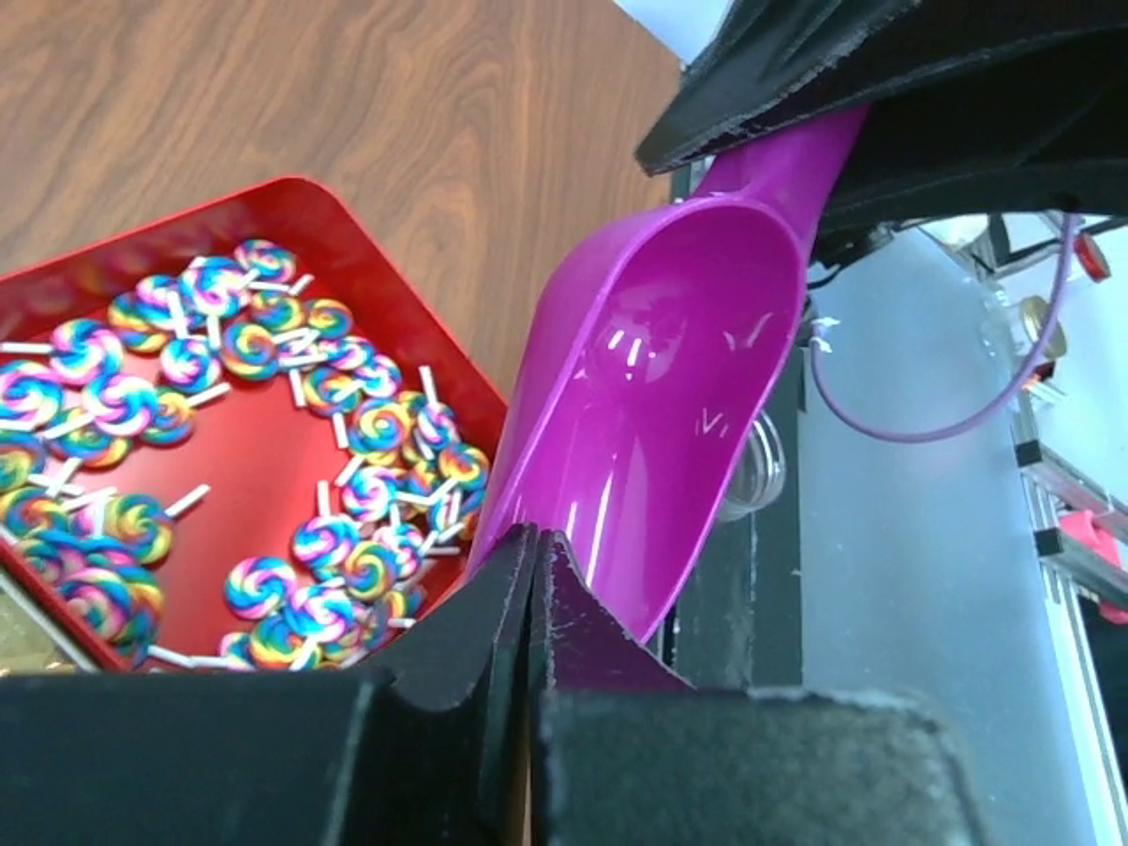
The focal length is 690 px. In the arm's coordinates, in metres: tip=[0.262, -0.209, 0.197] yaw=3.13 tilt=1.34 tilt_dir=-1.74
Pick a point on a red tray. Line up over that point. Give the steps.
Red tray: at (259, 450)
Where the gripper would land: (330, 641)
Gap right in the picture ~ -0.037 m
Gap up in the picture ~ 0.083 m
Picture right, in the arm's axes = (cos(yaw), sin(yaw)) = (cos(3.13), sin(3.13)) = (-1.000, 0.012)
Picture up, in the arm's axes = (-sin(yaw), cos(yaw)) = (-0.012, -1.000)
Move = gap right * picture right + gap up * picture up = -0.037 * (-1.000, 0.012) + 0.083 * (-0.012, -1.000) = (0.036, -0.083) m
New position = tip + move = (0.262, -0.209) + (0.036, -0.083) = (0.298, -0.292) m
Distance to move = sqrt(0.036**2 + (-0.083)**2) = 0.090 m
Lined up before the move (within 0.02 m)? 0.090 >= 0.02, so no
